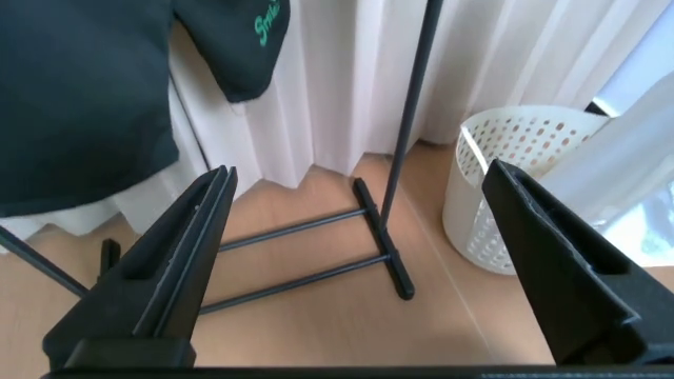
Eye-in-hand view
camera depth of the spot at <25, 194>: 0.356 m
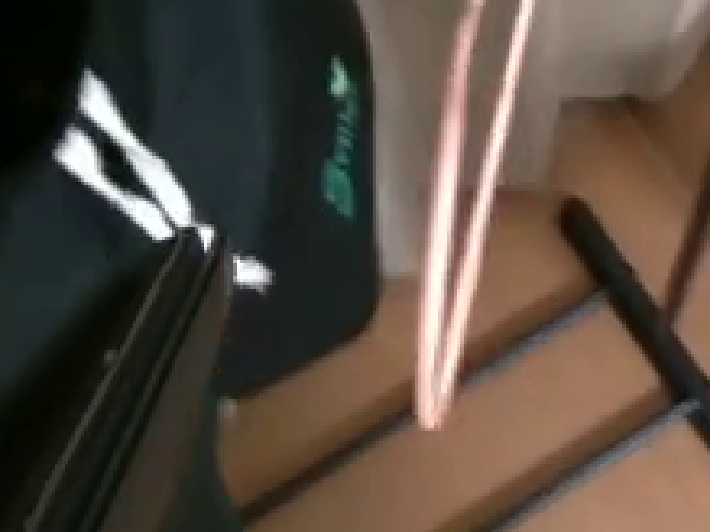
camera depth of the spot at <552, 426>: 1.217 m
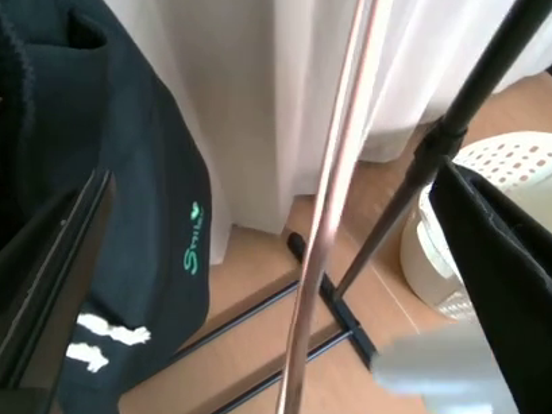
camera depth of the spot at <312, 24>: 0.691 m
